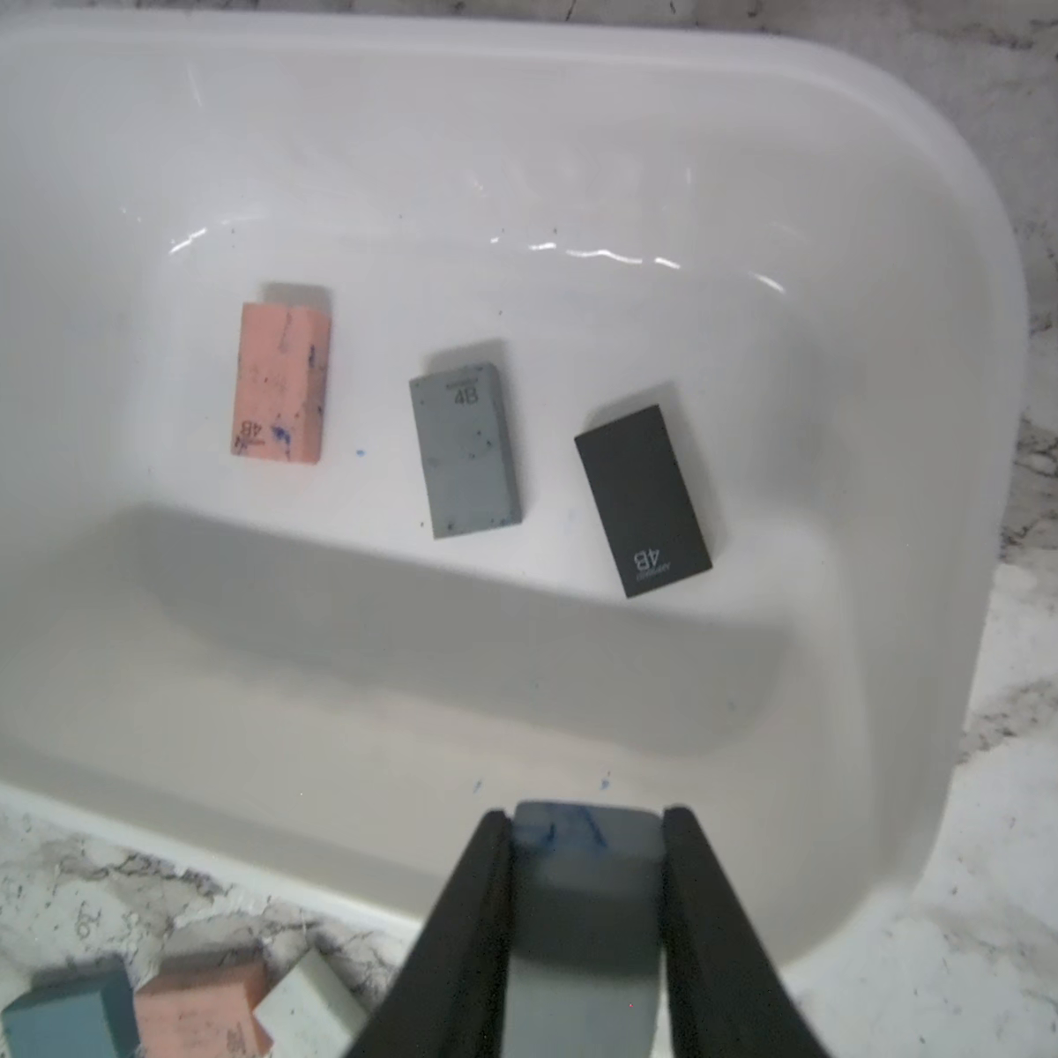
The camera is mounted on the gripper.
[request] Against the box at [410, 54], is the black eraser at [641, 499] positioned right or left in this shot?
[reply] right
[request] When the box at [410, 54] is moved to the pink eraser at [280, 383], is the motion up or down in the image?
[reply] down
[request] For the grey eraser at [470, 450] to reach the location of the pink eraser at [280, 383], what distances along the camera's left/right, up/down and forward/back are needed? Report lengths in centimeters. No need to be exact. Use signs: + is right and down and forward.
[reply] (-6, -2, 1)
